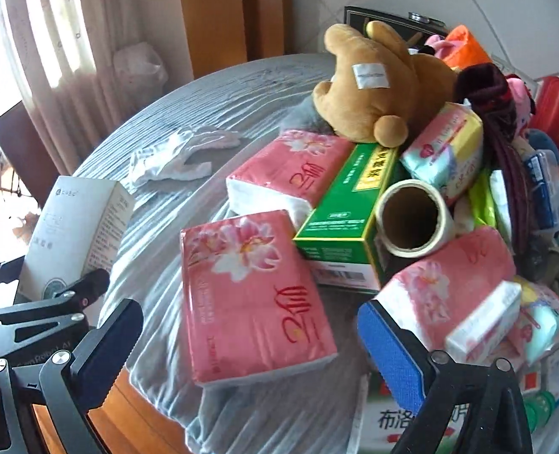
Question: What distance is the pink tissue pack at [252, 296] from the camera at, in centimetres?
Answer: About 15.3 centimetres.

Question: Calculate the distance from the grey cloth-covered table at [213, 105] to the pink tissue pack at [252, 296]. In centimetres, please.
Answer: The distance is about 38.8 centimetres.

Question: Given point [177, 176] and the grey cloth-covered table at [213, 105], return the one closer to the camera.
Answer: The closer one is point [177, 176].

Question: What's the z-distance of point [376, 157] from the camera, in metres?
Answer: 0.207 metres, roughly.

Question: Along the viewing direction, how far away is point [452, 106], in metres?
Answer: It's roughly 0.174 metres from the lens.

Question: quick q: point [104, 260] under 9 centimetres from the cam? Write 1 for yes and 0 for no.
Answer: 0

